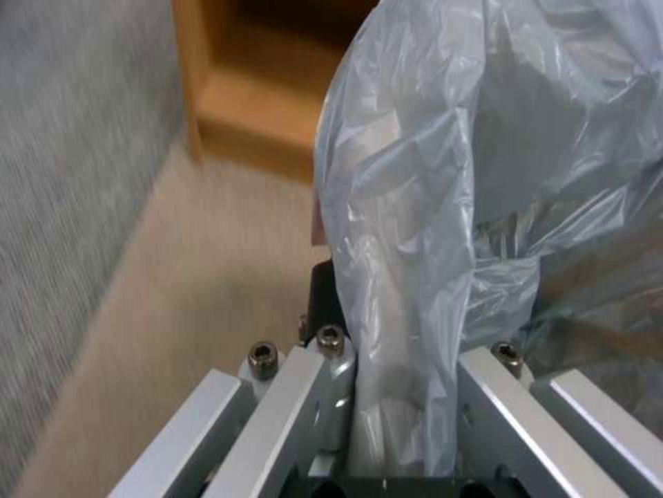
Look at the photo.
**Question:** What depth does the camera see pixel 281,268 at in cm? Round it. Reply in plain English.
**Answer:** Pixel 281,268 lies at roughly 43cm from the camera.

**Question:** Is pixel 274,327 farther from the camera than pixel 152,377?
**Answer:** Yes.

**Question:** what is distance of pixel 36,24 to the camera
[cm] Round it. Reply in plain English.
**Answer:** The camera sees pixel 36,24 at a depth of 53cm.

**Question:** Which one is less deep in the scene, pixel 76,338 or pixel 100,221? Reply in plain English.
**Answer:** Comparing how far pixel 76,338 and pixel 100,221 are from the camera, the nearer is pixel 76,338.

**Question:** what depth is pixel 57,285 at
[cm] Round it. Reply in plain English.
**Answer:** Along the camera's viewing axis, pixel 57,285 is 36cm out.

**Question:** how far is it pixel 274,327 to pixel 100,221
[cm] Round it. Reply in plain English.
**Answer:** The straight-line distance between pixel 274,327 and pixel 100,221 is 23cm.

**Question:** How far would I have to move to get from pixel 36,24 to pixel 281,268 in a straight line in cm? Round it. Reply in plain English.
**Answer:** The actual distance between pixel 36,24 and pixel 281,268 is close to 50cm.

